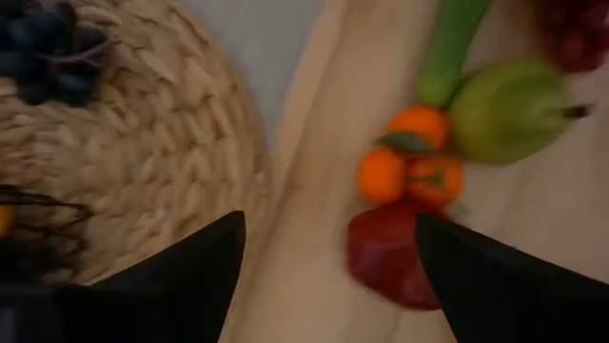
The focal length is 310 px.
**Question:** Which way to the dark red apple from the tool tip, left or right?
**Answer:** right

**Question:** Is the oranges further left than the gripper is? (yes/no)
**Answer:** no

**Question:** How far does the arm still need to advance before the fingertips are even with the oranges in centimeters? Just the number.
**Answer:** 12.5

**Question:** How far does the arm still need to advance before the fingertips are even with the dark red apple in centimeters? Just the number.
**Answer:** 7.7

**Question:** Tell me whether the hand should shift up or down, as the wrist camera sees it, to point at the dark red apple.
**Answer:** down

